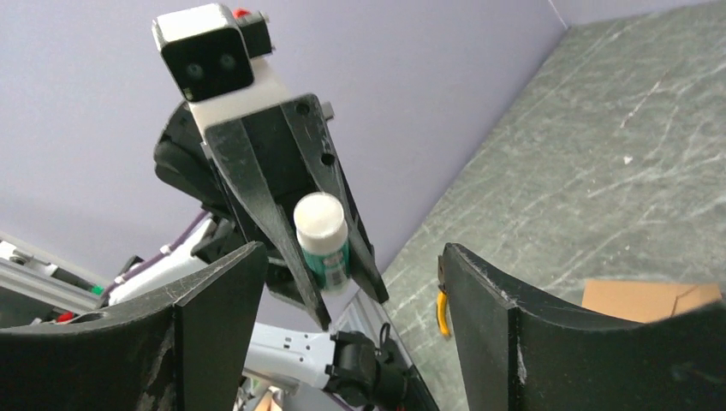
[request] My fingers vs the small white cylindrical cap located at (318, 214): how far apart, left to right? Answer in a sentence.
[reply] The horizontal offset in the image from the tool tip to the small white cylindrical cap located at (318, 214) is 1.3 cm to the left.
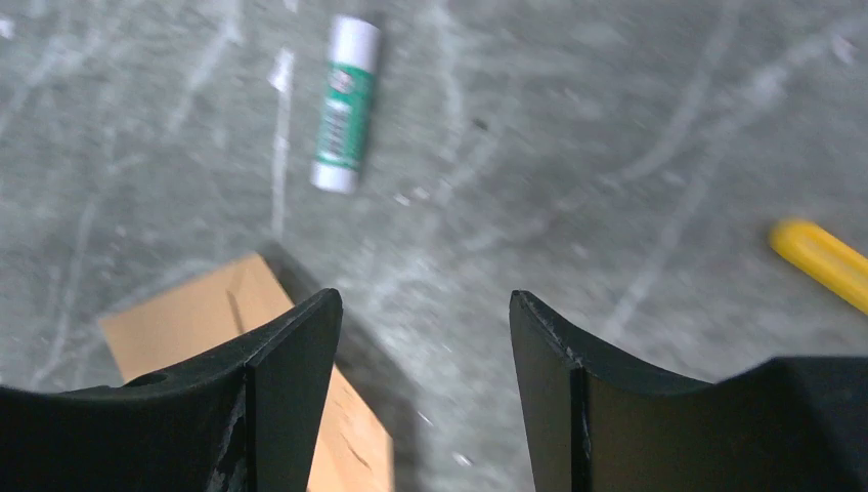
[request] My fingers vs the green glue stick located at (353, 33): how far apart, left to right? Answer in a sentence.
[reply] The horizontal offset in the image from the tool tip to the green glue stick located at (353, 33) is 3.6 cm to the left.
